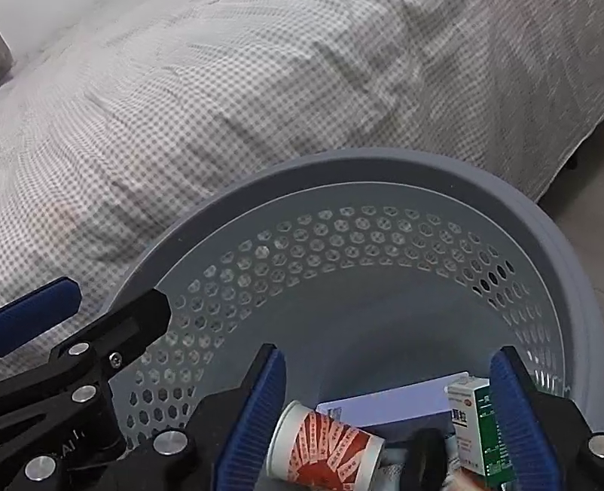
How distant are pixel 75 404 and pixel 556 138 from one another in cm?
65.7

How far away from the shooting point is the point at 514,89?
18.50 inches

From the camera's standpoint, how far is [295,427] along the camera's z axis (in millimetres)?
338

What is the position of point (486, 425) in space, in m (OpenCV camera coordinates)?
(0.121, 0.124, 0.280)

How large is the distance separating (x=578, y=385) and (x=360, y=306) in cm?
21.8

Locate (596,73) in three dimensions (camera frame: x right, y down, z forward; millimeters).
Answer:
(438, -268, 566)

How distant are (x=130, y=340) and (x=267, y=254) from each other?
0.579 ft

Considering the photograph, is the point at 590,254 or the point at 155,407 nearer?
the point at 155,407

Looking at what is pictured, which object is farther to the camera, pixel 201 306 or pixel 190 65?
pixel 190 65

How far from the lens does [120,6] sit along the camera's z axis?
0.931m

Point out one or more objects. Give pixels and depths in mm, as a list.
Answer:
- red-printed paper cup [324, 450]: 326 mm
- black roll [424, 469]: 305 mm
- green-and-white box [475, 428]: 283 mm
- grey perforated wastebasket [358, 168]: 266 mm

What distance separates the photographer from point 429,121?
424 mm

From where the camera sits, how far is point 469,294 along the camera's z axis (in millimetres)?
276

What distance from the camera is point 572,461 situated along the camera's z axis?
0.067 metres

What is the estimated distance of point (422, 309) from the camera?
1.050 ft

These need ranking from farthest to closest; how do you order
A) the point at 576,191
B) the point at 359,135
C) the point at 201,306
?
the point at 576,191
the point at 359,135
the point at 201,306

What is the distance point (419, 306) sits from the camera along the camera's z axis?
32.0cm

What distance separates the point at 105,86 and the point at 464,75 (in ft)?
1.214
